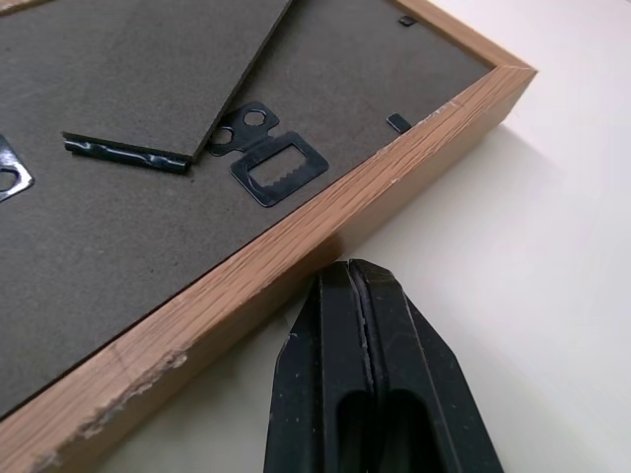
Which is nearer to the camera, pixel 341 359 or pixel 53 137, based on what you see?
pixel 341 359

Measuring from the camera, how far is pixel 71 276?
7.7 cm

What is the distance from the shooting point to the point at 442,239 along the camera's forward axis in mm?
117

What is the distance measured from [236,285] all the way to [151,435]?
0.037 meters

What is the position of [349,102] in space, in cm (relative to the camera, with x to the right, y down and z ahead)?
(1.1, -3.8, 11.1)

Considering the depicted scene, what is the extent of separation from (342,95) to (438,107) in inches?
1.10

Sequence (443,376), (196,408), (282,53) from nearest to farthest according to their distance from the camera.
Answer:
(443,376)
(196,408)
(282,53)

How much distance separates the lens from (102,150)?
0.305ft

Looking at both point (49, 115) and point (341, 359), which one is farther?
point (49, 115)

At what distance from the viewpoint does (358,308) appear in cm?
7.1

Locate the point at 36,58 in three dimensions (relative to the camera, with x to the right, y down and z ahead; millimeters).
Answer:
(-80, -52, 112)

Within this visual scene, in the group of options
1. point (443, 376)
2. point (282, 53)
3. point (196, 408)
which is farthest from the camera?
point (282, 53)

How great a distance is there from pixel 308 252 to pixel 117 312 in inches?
1.51

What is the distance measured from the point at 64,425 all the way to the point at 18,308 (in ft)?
0.082

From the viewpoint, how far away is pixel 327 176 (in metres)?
0.096

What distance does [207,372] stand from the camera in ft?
0.286

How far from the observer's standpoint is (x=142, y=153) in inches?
3.68

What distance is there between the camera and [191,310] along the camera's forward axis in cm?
7.2

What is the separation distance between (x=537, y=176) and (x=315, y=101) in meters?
0.081

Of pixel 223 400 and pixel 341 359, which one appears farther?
pixel 223 400

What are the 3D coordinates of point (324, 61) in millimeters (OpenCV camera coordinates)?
(5, -55, 121)

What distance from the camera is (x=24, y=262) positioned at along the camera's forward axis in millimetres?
77
